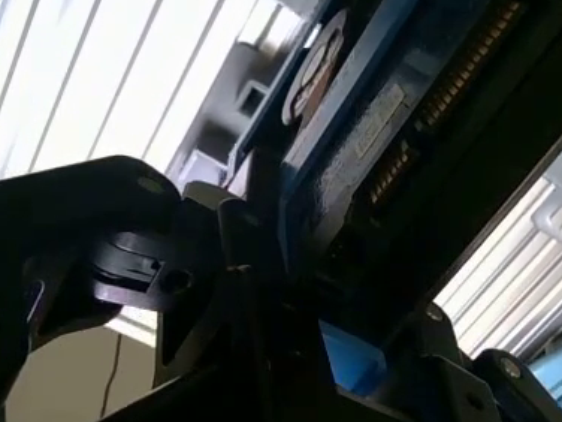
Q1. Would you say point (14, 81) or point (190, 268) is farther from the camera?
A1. point (14, 81)

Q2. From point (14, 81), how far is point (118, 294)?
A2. 0.439 m

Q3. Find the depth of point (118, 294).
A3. 0.109 m

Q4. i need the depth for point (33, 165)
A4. 0.523 m

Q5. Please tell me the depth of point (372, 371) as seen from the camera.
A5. 0.117 m

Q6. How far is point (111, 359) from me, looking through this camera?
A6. 0.618 m

